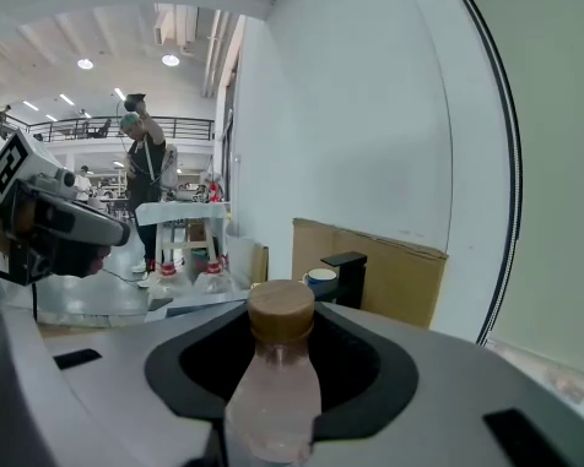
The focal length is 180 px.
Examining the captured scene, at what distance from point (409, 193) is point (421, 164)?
0.220 feet

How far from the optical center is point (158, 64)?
3395mm

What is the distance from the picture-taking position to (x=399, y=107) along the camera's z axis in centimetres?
34.6

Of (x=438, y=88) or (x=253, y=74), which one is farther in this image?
(x=253, y=74)

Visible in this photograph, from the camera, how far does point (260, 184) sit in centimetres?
128.1

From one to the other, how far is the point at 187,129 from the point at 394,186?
6990 mm

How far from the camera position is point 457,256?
10.65 inches

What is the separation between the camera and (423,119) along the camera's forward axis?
0.303 meters

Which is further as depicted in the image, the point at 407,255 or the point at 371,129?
the point at 371,129

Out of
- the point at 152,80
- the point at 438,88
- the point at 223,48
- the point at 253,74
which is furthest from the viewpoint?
the point at 152,80

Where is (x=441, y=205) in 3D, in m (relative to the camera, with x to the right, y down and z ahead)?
(0.292, -0.050, 0.303)

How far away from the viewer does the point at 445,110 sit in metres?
0.254

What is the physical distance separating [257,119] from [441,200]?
4.773 feet

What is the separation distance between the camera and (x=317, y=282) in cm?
45.7

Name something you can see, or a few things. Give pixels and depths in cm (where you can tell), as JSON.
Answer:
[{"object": "small clear bottle", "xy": [272, 390]}, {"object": "round wooden cap", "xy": [281, 310], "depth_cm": 8.8}]

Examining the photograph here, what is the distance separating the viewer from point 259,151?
50.39 inches

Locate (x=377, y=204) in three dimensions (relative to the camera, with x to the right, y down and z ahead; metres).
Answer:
(0.220, -0.073, 0.447)

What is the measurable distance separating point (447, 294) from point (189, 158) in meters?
7.085
